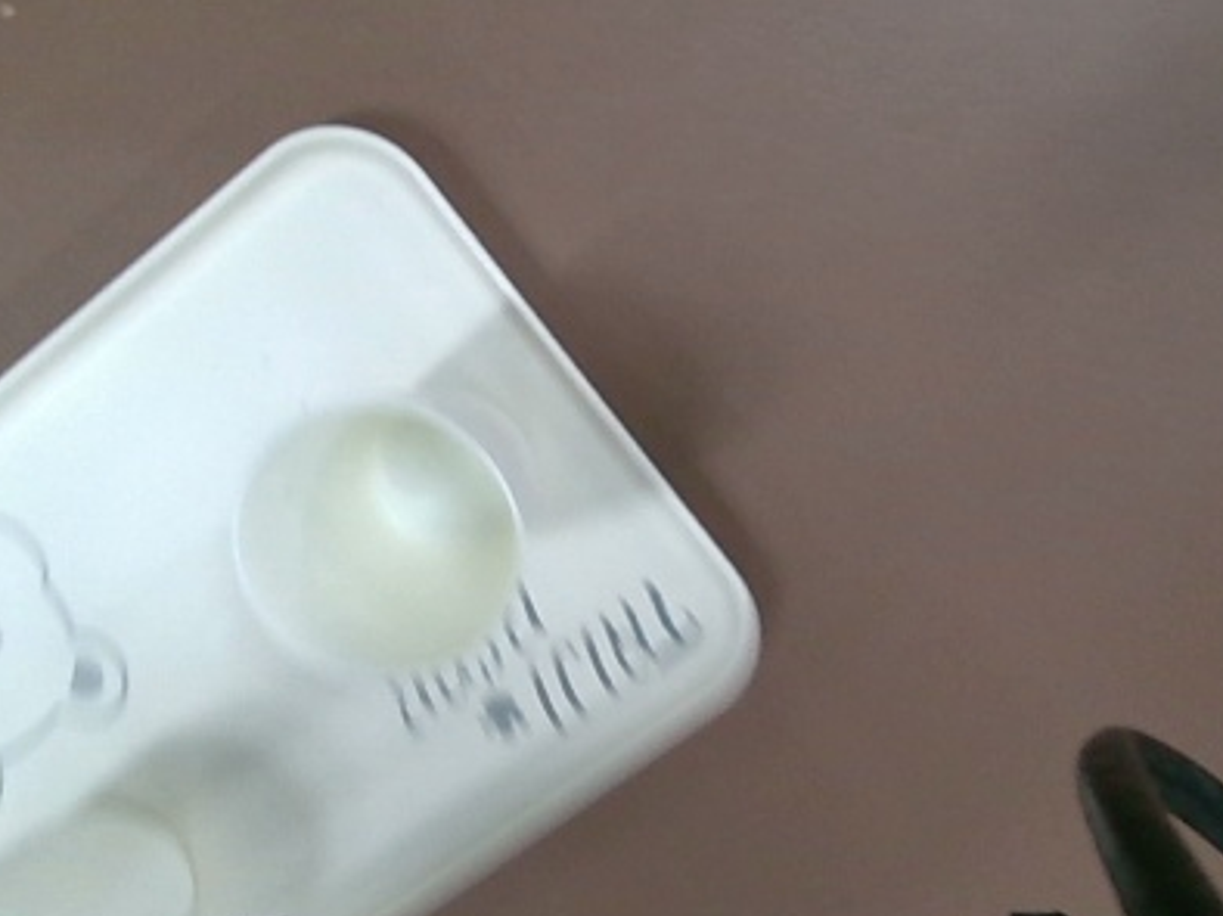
Before I do anything, I need to know how wide the cup near (x=383, y=529) is. (in mm) About 87 mm.
How far does the cup near (x=383, y=529) lie from the point of view of this shot, in mm? About 396 mm.
